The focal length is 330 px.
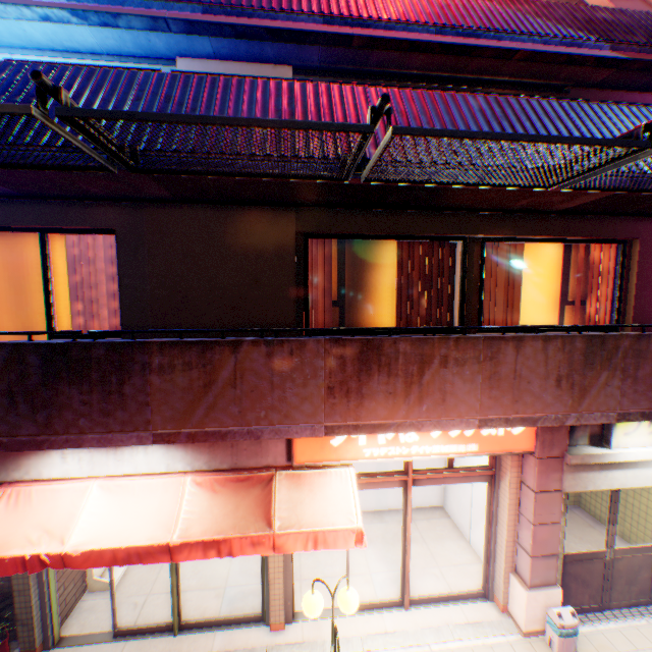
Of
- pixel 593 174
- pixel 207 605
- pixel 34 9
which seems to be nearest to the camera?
pixel 593 174

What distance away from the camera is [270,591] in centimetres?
564

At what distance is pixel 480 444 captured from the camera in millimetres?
5367

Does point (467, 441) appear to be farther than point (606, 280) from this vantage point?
No

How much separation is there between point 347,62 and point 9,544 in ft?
30.9

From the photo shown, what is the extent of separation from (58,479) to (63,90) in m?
5.07

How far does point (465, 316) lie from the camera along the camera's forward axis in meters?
5.59

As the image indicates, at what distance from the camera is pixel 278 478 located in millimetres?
4949

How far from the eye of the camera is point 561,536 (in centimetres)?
575

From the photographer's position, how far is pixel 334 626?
12.2ft

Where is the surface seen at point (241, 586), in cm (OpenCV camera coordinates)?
(-171, 531, 665)

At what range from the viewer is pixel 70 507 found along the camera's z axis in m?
4.54

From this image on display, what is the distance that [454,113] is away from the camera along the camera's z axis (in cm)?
456

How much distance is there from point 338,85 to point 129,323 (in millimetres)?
4628

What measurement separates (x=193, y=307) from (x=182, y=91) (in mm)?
2855

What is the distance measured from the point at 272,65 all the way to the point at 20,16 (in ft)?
13.0

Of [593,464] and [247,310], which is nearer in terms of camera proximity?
[247,310]

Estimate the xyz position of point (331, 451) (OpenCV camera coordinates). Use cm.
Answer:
(9, 197, 510)

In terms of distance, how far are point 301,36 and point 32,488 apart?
8.15 meters

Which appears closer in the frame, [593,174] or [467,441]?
[593,174]

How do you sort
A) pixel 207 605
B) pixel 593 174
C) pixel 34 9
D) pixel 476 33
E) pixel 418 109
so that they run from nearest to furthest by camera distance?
pixel 593 174, pixel 418 109, pixel 34 9, pixel 476 33, pixel 207 605

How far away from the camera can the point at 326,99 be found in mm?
4441

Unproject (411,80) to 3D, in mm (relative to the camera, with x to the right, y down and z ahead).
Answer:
(1746, -5029, 6691)
